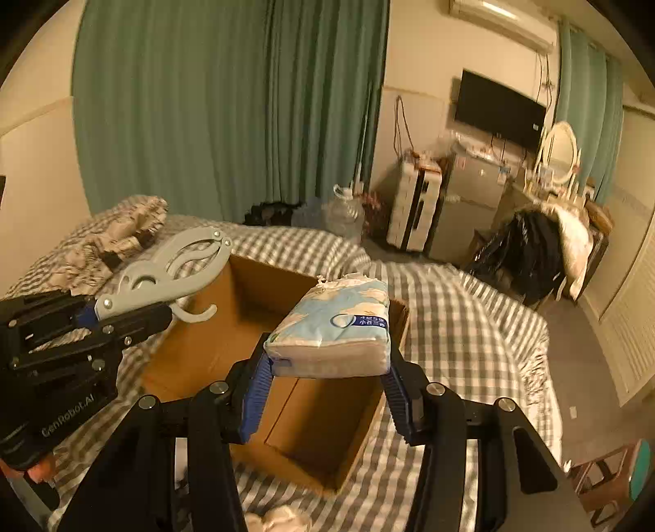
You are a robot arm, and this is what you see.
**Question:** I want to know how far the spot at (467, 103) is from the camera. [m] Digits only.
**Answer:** 1.285

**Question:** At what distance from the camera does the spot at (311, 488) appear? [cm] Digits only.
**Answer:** 13.7

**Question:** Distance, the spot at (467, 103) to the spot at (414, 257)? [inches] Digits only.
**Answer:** 49.3

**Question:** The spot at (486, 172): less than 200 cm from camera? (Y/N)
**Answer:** Y

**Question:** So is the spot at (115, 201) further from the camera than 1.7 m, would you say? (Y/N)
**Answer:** N

